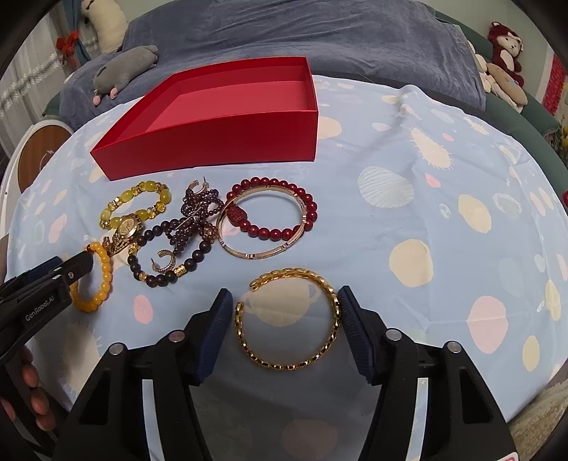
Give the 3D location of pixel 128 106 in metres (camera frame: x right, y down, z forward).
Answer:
(-0.379, -0.319, 0.357)

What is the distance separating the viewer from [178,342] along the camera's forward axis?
7.0cm

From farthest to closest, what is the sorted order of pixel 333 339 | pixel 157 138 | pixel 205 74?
1. pixel 205 74
2. pixel 157 138
3. pixel 333 339

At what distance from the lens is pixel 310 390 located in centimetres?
9.4

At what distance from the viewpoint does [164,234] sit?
15.2cm

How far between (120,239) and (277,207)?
130 millimetres

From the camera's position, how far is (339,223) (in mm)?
148

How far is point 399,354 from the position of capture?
2.47 inches

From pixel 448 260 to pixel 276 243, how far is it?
0.13m

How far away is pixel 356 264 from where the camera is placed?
13.2cm

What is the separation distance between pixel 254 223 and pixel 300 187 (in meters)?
0.04

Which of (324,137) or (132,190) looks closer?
(132,190)

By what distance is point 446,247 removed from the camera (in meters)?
0.13

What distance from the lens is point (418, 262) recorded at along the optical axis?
0.420ft

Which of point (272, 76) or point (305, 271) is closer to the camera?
point (305, 271)

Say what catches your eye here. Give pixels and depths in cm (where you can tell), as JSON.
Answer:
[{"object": "gold chain bangle", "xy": [287, 319]}, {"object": "orange bead bracelet", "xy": [94, 276]}, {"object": "empty red box", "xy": [227, 134], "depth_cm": 15.9}, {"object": "yellow-green bead bracelet", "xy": [133, 203]}, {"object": "grey plush toy", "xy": [124, 67]}, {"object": "gold watch", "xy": [124, 230], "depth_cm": 14.3}]

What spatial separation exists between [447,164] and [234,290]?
247 mm

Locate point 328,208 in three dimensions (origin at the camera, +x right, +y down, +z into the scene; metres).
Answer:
(0.031, -0.022, 0.155)
